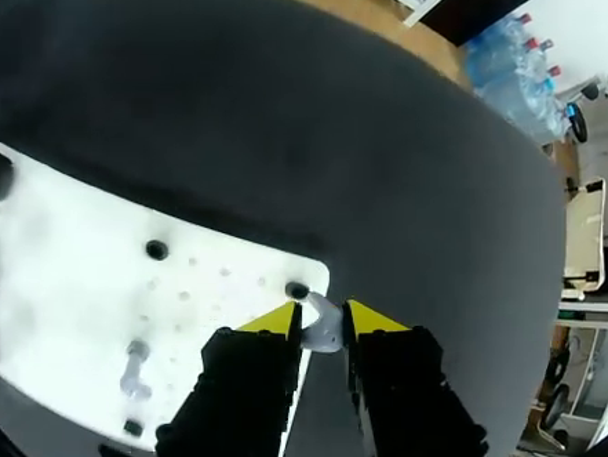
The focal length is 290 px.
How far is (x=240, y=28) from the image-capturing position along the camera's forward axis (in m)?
0.167

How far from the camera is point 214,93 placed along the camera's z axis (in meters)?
0.161

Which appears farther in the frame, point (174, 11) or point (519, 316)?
point (519, 316)

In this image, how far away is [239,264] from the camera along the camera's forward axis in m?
0.157

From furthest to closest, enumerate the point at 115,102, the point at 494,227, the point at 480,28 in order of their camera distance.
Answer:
the point at 480,28 > the point at 494,227 > the point at 115,102

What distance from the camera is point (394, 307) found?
0.637 ft

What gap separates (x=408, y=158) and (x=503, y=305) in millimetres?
184

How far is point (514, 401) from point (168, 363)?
1.263ft

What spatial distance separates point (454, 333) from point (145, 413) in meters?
0.238

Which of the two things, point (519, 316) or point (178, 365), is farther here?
point (519, 316)

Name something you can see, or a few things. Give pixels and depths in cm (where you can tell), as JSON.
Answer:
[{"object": "small pale earbud", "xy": [320, 330]}, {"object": "white board", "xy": [77, 278]}, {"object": "black peg", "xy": [298, 289], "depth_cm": 16.2}]

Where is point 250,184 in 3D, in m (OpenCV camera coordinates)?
(-0.032, -0.025, 0.167)

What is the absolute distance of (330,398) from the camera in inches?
6.93

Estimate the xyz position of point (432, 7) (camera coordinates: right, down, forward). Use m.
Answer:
(0.647, -1.144, 1.086)

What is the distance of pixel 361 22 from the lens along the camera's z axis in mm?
1104

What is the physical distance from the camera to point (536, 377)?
0.269m

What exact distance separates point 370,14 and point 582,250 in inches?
55.88

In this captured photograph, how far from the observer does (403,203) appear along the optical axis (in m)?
0.200
